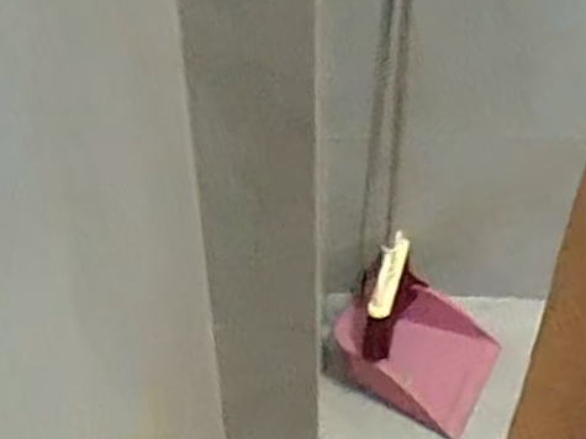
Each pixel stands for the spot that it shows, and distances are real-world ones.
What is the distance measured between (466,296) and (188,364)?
2.332ft

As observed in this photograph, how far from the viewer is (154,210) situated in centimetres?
92.9

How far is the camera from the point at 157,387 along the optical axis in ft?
3.569

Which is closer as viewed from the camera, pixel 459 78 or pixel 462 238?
pixel 459 78

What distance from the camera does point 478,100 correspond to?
4.210 ft

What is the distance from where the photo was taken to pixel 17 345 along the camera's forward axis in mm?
958

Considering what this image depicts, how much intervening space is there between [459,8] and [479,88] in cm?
17.2

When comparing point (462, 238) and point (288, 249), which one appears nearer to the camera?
point (288, 249)

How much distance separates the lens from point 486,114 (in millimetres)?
1307

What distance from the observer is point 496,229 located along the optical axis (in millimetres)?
1503

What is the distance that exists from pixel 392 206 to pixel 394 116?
0.625 ft

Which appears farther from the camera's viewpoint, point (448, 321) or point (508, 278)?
point (508, 278)

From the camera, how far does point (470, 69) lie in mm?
1239

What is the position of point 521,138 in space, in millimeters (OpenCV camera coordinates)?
(403, -145, 1364)

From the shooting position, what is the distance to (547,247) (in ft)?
5.090

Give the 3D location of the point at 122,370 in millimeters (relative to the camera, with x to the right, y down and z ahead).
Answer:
(-245, 217, 1056)

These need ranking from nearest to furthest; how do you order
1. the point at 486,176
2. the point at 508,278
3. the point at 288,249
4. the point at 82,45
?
the point at 82,45, the point at 288,249, the point at 486,176, the point at 508,278

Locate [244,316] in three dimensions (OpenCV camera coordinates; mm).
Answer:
(-73, 144, 1110)

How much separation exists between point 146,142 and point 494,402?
2.753 ft

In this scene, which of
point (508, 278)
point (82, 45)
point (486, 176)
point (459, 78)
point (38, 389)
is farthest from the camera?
point (508, 278)

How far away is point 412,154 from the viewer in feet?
4.309

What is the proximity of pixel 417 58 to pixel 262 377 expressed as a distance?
1.820 ft

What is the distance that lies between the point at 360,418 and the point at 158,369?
0.401 metres
